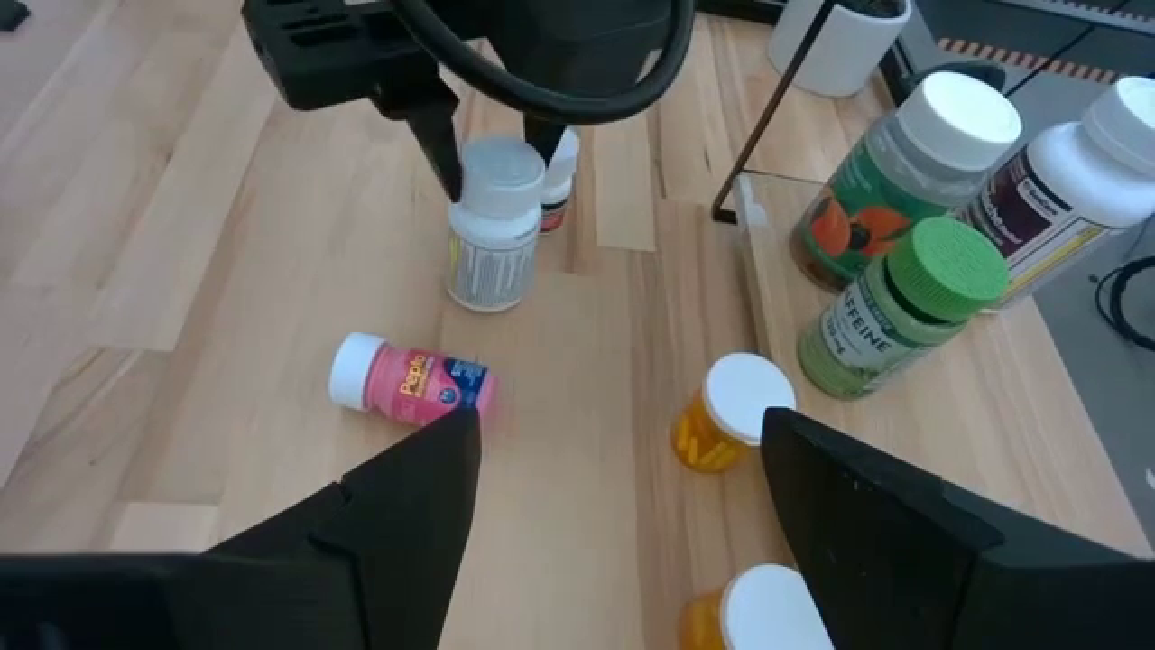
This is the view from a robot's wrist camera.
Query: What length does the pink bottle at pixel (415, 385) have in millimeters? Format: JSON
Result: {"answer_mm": 77}
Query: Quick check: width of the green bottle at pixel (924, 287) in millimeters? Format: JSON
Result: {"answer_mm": 44}
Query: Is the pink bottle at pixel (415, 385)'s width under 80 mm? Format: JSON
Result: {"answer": true}
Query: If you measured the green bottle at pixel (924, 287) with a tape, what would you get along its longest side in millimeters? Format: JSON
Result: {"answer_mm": 103}
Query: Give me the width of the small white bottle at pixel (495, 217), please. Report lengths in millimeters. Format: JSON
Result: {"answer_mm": 45}
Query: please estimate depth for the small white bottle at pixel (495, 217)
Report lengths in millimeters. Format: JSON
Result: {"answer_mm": 294}
